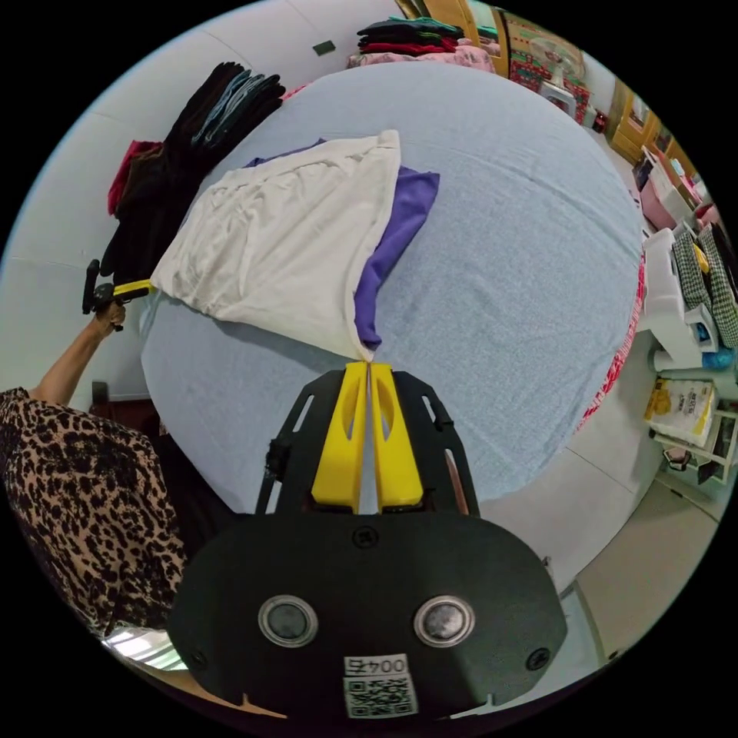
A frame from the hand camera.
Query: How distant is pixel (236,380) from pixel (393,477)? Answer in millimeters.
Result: 318 mm
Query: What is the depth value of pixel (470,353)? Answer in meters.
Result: 0.205 m
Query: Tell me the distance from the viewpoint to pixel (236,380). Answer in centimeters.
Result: 30.1 cm
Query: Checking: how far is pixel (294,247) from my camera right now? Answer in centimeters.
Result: 25.2 cm
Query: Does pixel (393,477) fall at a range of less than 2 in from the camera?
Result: no
